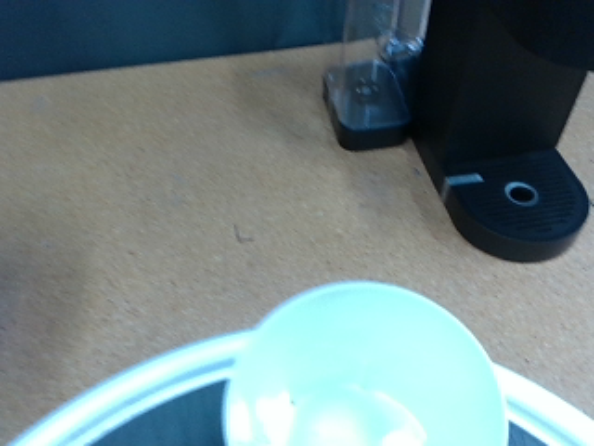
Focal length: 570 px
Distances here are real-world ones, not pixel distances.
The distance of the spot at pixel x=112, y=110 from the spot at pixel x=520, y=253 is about 18 inches.
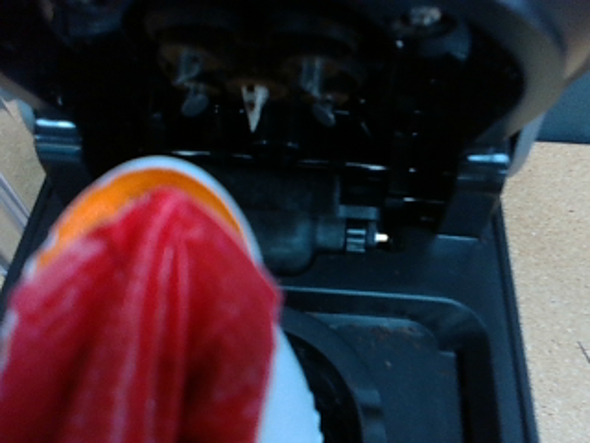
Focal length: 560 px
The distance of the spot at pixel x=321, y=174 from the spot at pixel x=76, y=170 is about 2 inches.
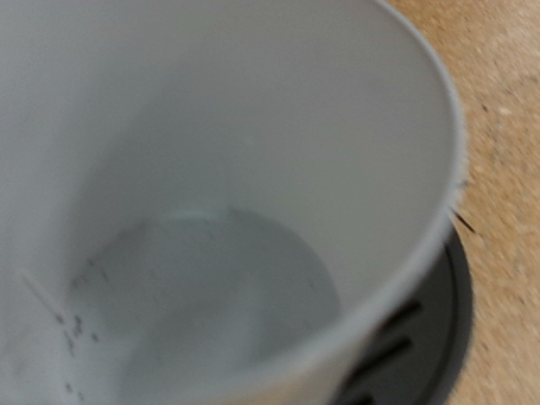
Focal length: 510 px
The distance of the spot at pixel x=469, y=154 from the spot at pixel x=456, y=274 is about 3 inches.
